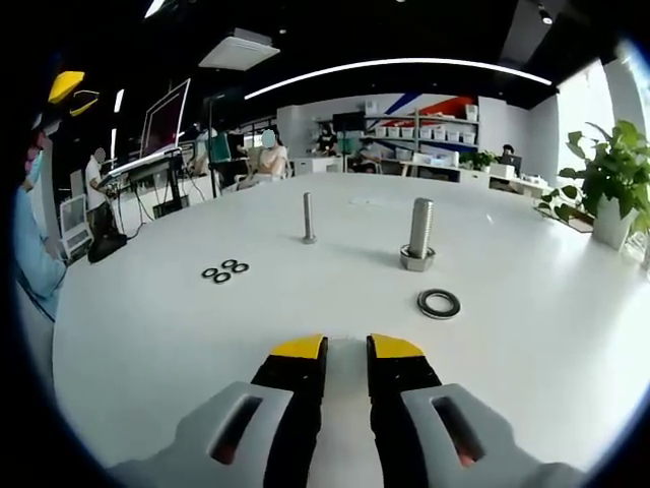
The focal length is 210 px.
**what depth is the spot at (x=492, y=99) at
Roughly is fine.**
2.5 meters

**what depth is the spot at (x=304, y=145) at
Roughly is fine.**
4.8 meters

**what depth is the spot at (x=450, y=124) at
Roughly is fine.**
3.3 meters

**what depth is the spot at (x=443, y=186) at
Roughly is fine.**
0.8 meters

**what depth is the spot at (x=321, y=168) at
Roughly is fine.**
3.2 meters

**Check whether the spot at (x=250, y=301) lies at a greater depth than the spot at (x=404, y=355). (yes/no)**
Yes

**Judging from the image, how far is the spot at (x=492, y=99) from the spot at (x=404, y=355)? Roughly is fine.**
4.7 meters

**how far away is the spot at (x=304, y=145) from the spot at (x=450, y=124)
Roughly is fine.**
3.4 meters

